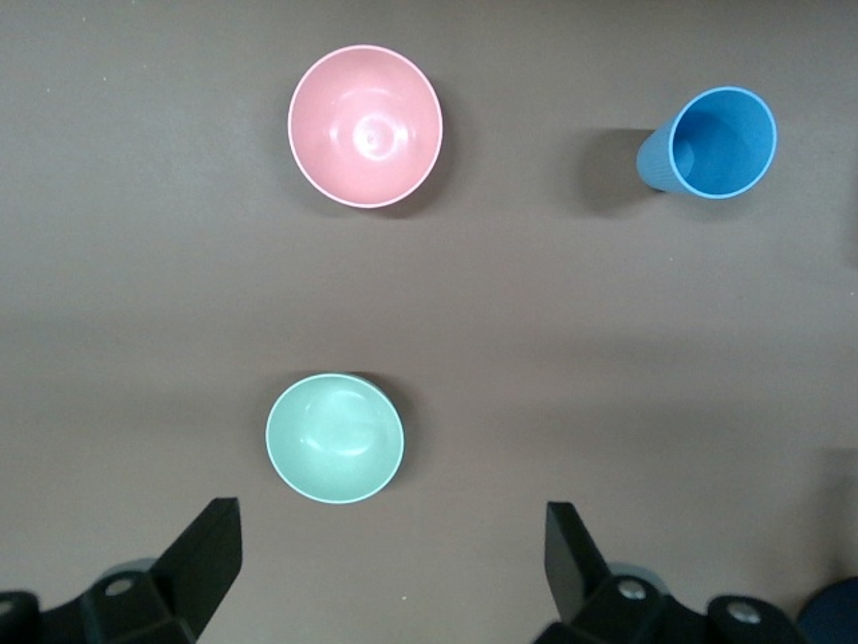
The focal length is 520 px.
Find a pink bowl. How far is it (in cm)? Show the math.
Pixel: (365, 110)
Edge pixels: (365, 46), (365, 207)
Size in the image = 207 − 46 = 161 px
True size ≈ 13.7 cm
Distance = focal length × true size / size in the image = 520 × 13.7 / 161 = 44.2 cm
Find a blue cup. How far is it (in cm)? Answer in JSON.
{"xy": [713, 150], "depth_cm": 46.9}
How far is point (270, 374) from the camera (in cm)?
55.1
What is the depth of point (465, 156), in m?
0.506
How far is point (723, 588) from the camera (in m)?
0.589
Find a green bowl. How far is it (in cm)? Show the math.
Pixel: (335, 439)
Edge pixels: (286, 390), (382, 486)
Size in the image = √((382 − 286)² + (486 − 390)²) = 136 px
True size ≈ 13.8 cm
Distance = focal length × true size / size in the image = 520 × 13.8 / 136 = 52.8 cm
